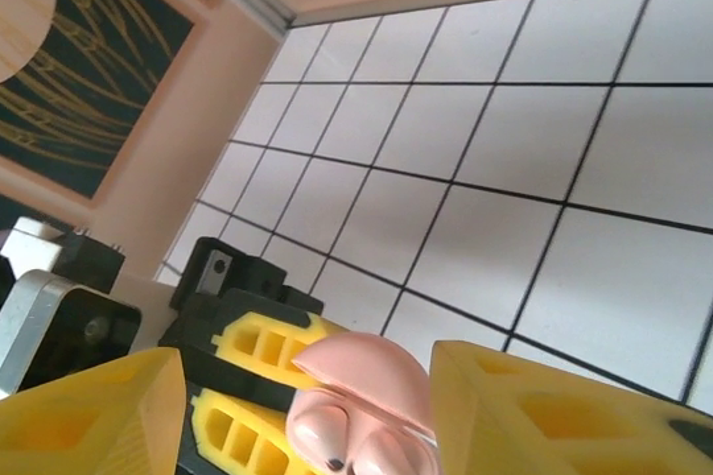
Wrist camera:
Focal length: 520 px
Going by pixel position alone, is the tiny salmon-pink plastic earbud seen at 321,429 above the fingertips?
no
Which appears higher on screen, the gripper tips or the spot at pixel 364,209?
the spot at pixel 364,209
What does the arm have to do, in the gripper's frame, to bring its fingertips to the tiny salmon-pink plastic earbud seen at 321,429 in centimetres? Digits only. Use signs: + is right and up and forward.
0.6, -5.3, 2.9
